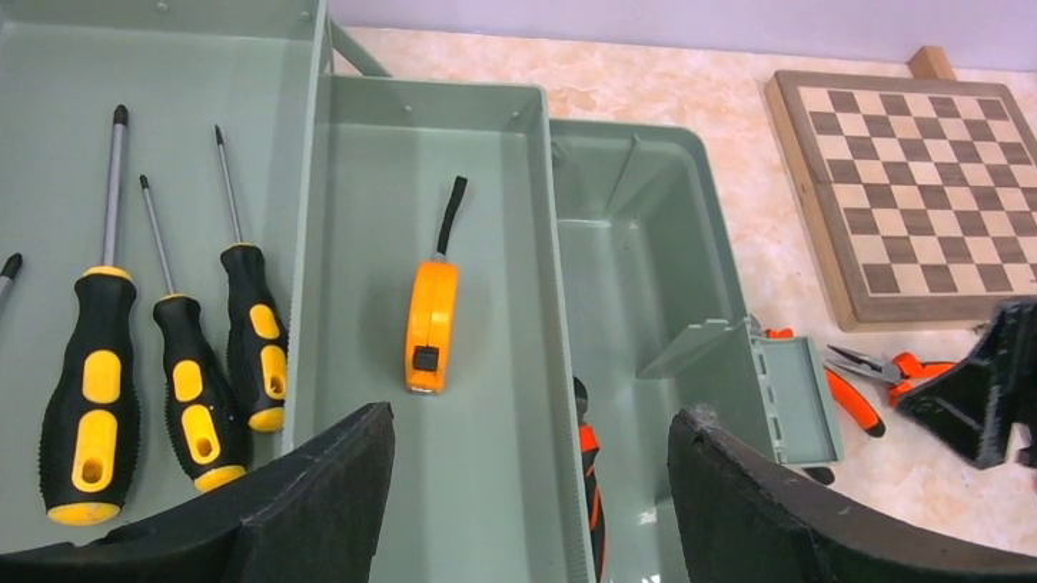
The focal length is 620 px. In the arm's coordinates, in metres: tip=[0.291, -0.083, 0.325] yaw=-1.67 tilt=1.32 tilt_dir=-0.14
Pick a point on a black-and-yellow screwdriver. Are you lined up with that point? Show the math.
Black-and-yellow screwdriver: pixel (205, 422)
Going straight down, the gripper lands at: (468, 535)
Gap right in the picture ≈ -0.105 m
Gap up in the picture ≈ 0.024 m
Picture right, in the arm's axes = (cos(yaw), sin(yaw)) = (cos(-1.67), sin(-1.67)) = (-0.099, -0.995)
Picture up, in the arm's axes = (-sin(yaw), cos(yaw)) = (0.995, -0.099)
Move = gap right × picture right + gap up × picture up = -0.105 × (-0.099, -0.995) + 0.024 × (0.995, -0.099) = (0.034, 0.102) m
Goal = tip + move = (0.291, -0.083) + (0.034, 0.102) = (0.325, 0.019) m
Length of the move = √(0.034² + 0.102²) = 0.108 m
Lined up (within 0.02 m)? 0.108 ≥ 0.02, so no
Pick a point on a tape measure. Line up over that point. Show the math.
Tape measure: pixel (432, 300)
Going straight down, the gripper lands at: (468, 535)
Gap right in the picture ≈ -0.026 m
Gap up in the picture ≈ 0.100 m
Picture right, in the arm's axes = (cos(yaw), sin(yaw)) = (cos(-1.67), sin(-1.67)) = (-0.099, -0.995)
Picture up, in the arm's axes = (-sin(yaw), cos(yaw)) = (0.995, -0.099)
Move = gap right × picture right + gap up × picture up = -0.026 × (-0.099, -0.995) + 0.100 × (0.995, -0.099) = (0.102, 0.016) m
Goal = tip + move = (0.291, -0.083) + (0.102, 0.016) = (0.393, -0.067) m
Length of the move = √(0.102² + 0.016²) = 0.103 m
Lined up before the move (within 0.02 m)? 0.103 ≥ 0.02, so no
